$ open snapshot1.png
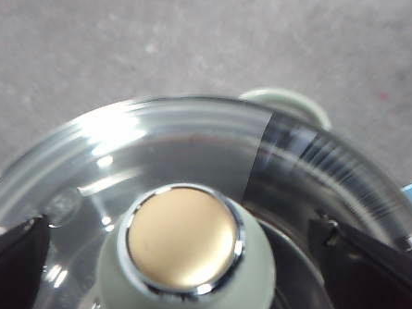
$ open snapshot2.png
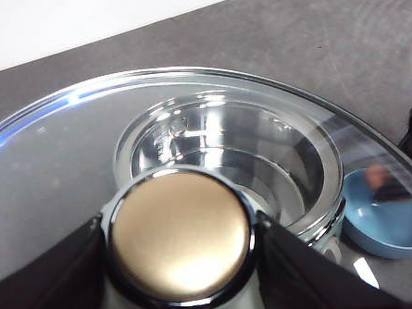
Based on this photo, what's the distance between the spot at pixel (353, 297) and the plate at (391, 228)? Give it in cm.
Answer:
47.2 centimetres
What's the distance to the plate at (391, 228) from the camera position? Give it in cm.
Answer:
51.2 centimetres
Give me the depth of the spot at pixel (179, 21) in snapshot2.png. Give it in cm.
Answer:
92.5 centimetres
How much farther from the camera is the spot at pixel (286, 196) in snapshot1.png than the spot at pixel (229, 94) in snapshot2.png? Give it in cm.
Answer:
5.9 centimetres
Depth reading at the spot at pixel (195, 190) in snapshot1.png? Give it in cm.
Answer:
16.3 centimetres
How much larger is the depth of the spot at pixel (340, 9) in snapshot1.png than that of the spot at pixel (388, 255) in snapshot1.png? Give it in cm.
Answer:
42.5 centimetres
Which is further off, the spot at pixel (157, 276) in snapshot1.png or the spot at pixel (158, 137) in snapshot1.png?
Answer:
The spot at pixel (158, 137) in snapshot1.png
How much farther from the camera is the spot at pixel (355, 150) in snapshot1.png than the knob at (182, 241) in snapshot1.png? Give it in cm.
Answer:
9.6 centimetres
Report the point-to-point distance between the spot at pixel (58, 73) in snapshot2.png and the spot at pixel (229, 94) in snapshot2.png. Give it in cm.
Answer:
67.0 centimetres
